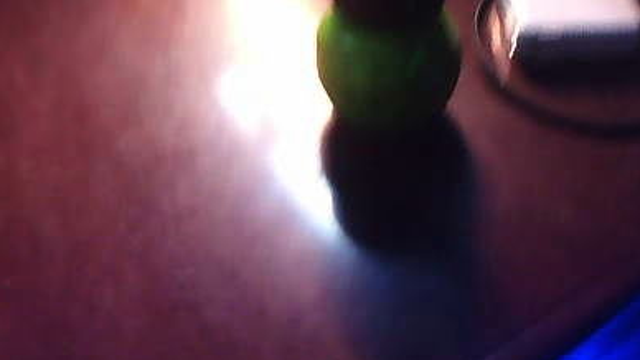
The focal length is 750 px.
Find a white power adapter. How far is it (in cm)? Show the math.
Pixel: (568, 4)
Edge pixels: (497, 2), (639, 2)
Apparent span = 639 − 497 = 142 px
True span ≈ 8.9 cm
Distance = focal length × true span / apparent span = 750 × 8.9 / 142 = 47.0 cm
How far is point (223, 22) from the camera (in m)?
0.491
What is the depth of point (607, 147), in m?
0.423
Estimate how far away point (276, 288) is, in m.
0.350
